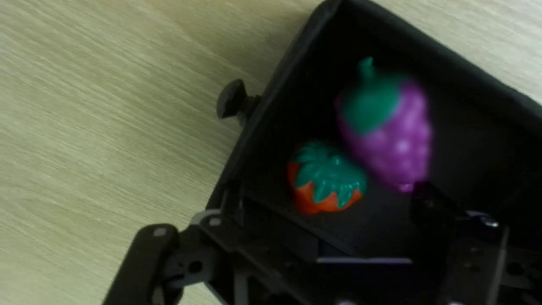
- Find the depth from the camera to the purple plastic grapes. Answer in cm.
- 14.4 centimetres.
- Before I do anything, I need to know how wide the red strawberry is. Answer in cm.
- 3.7 centimetres.
